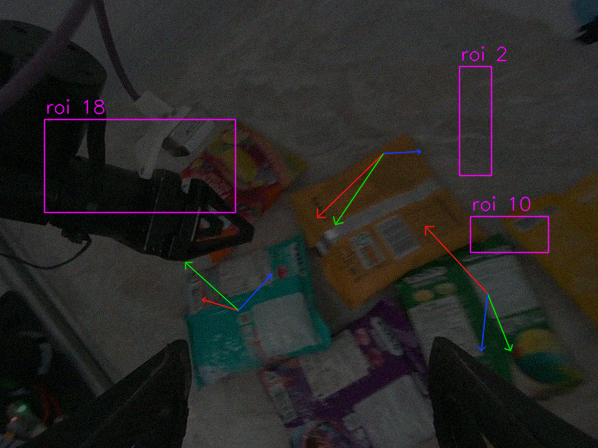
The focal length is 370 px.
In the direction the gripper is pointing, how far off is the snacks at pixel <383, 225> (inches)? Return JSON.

{"result_in": 11.3}

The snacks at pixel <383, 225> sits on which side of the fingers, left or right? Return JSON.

{"result": "right"}

